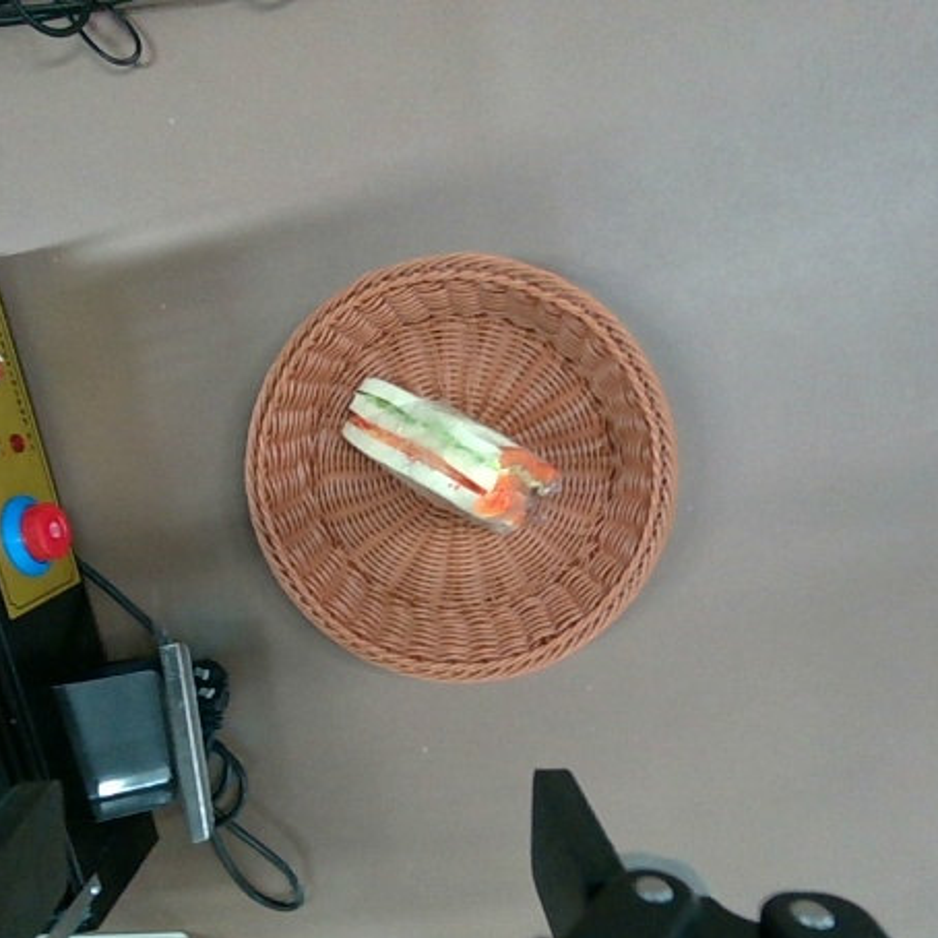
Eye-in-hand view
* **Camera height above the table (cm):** 59.5
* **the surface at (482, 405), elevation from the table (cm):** 1.9
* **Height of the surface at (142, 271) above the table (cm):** 0.0
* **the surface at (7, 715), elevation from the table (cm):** 12.6
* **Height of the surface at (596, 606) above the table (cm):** 5.2
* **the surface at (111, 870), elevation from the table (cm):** 8.9
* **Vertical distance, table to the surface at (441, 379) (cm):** 1.8
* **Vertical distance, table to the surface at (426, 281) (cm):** 5.5
